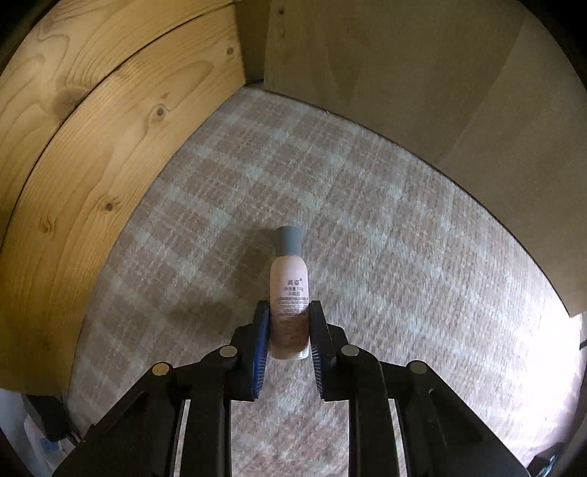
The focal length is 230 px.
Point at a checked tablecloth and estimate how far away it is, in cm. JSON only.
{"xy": [349, 191], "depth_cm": 13.4}
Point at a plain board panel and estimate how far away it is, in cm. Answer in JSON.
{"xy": [403, 73], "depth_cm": 10.0}
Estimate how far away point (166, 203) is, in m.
0.130
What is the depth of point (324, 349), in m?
0.078
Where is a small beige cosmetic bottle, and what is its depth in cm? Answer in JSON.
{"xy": [288, 271], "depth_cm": 11.2}
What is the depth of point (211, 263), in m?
0.121
